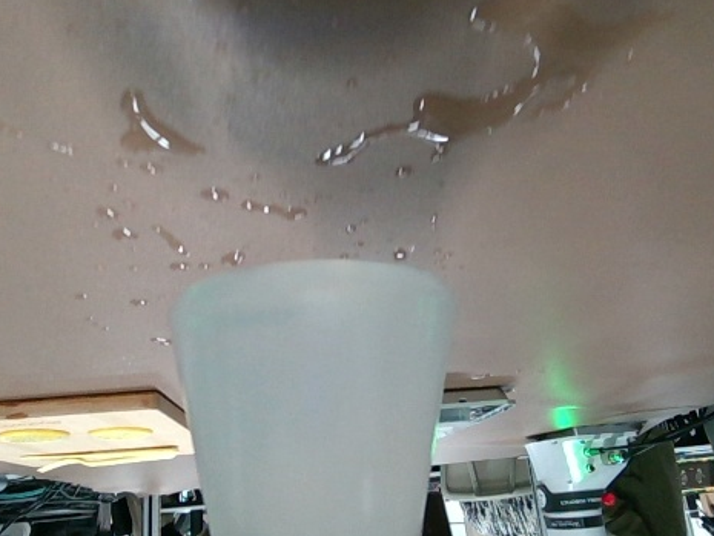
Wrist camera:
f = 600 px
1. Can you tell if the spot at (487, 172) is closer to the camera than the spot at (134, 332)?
Yep
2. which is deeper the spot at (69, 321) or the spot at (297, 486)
spot at (69, 321)
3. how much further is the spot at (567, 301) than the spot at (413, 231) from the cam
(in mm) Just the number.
117
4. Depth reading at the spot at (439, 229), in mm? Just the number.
265
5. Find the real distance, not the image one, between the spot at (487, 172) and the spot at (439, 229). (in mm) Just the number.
47
